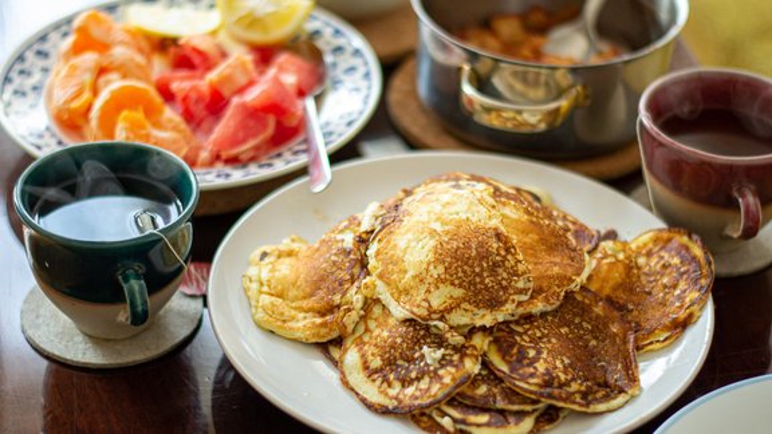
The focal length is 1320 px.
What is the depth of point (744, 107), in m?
0.753
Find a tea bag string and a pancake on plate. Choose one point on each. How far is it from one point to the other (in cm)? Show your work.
Tea bag string: pixel (152, 227), depth ≈ 66.4 cm
Pancake on plate: pixel (472, 253), depth ≈ 63.7 cm
Difference in the image plane ≈ 15.9 cm
Depth difference = 66.4 - 63.7 = 2.7 cm
Total distance = √(difference in the image plane² + depth difference²) = √(15.9² + 2.7²) = 16.1 cm
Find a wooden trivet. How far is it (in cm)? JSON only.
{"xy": [442, 138], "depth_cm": 84.7}
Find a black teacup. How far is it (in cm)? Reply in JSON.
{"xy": [107, 232], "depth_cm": 65.8}
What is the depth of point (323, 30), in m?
0.917
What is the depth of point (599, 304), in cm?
65.6
